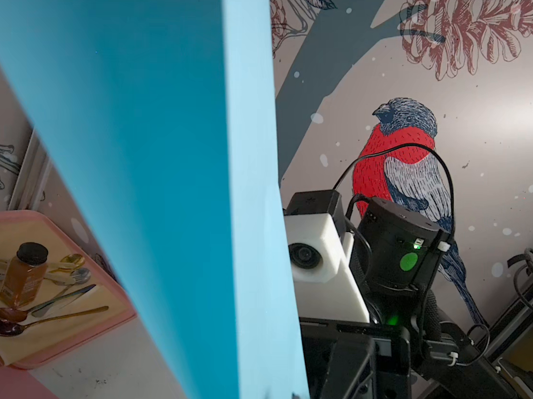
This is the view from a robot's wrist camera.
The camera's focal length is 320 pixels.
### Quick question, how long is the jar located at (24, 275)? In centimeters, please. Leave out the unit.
11.1

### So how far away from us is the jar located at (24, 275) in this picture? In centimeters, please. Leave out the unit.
54.4

